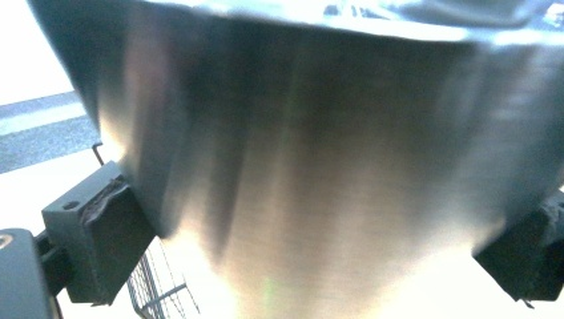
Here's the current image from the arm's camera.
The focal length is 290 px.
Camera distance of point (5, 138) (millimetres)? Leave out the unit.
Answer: 1318
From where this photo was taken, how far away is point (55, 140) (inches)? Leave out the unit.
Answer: 52
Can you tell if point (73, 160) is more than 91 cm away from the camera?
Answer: no
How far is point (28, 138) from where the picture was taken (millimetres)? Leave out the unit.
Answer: 1323
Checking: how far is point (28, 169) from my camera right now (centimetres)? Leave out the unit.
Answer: 39
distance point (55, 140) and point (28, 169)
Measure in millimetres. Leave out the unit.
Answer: 1174
